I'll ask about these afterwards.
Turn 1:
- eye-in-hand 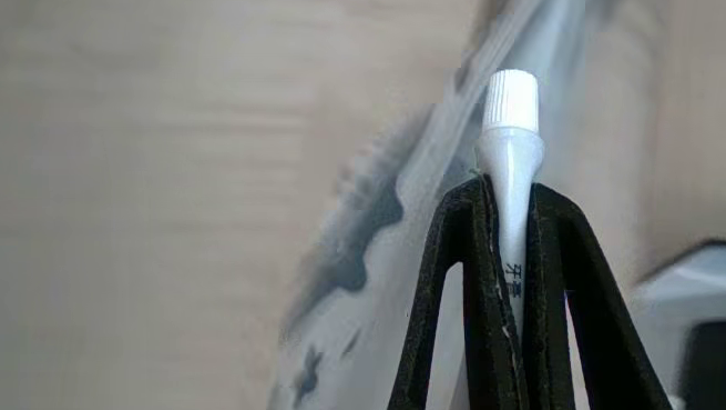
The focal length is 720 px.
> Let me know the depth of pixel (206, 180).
28.0 centimeters.
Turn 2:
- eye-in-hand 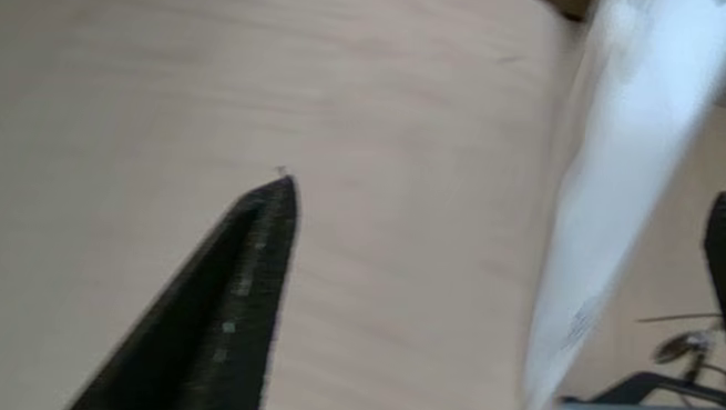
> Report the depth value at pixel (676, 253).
129.4 centimeters.
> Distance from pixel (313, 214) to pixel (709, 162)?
135.8 centimeters.
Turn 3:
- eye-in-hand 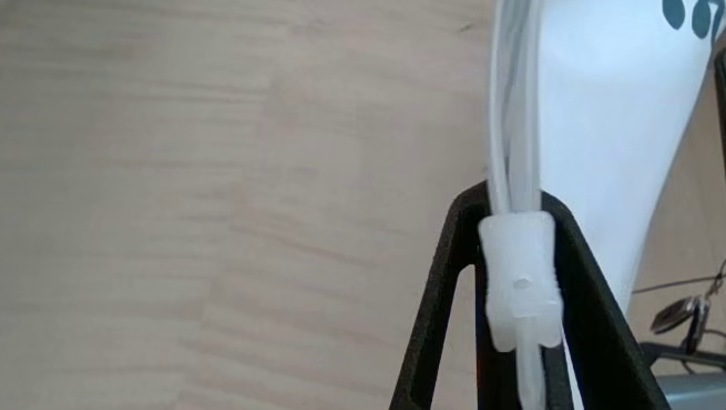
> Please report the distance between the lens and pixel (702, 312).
59.1 centimeters.
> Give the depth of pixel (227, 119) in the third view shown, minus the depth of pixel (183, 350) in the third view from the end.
7.1 centimeters.
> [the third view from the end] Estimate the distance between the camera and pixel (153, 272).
27.2 centimeters.
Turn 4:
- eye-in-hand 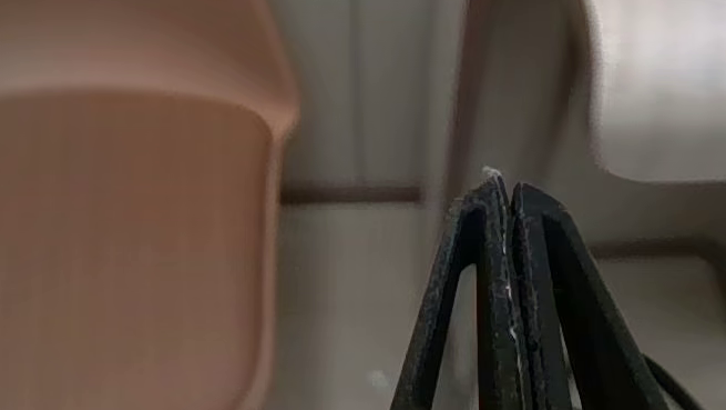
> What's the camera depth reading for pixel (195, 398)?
46.3 centimeters.
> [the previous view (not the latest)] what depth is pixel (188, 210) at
29.7 centimeters.
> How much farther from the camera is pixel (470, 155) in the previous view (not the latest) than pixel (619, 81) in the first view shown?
5.5 centimeters.
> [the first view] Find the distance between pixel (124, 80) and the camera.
29.9 centimeters.
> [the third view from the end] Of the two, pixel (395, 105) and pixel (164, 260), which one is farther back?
Pixel (395, 105).
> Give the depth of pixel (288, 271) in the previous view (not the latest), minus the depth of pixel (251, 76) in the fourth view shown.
-32.3 centimeters.
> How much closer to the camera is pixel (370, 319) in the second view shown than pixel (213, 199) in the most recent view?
24.4 centimeters.
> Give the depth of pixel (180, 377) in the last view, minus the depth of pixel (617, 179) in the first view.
21.1 centimeters.
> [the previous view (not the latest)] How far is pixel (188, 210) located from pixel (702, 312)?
47.4 centimeters.
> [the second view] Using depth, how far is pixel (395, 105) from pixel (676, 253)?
109.3 centimeters.
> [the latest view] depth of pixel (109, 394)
46.8 centimeters.
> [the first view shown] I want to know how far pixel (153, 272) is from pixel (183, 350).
3.2 centimeters.
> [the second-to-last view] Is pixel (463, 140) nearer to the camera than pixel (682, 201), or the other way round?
Pixel (463, 140).
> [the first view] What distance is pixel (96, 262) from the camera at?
27.6 centimeters.
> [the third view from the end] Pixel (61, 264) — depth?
29.5 centimeters.
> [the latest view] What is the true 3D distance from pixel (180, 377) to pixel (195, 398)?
1.7 centimeters.
